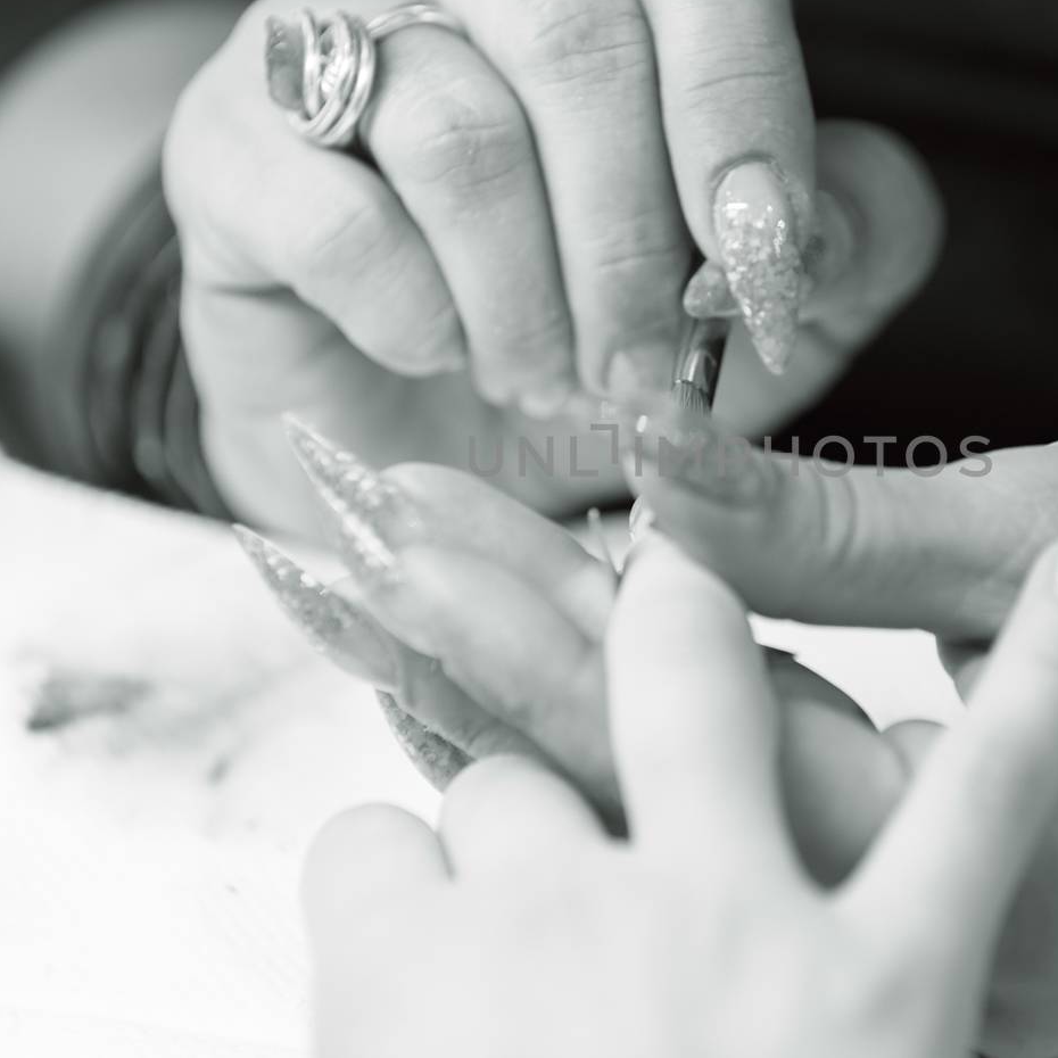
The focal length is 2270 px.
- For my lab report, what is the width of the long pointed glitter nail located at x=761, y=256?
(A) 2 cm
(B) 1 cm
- B
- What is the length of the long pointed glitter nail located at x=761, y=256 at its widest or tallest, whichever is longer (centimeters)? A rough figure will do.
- 3 cm
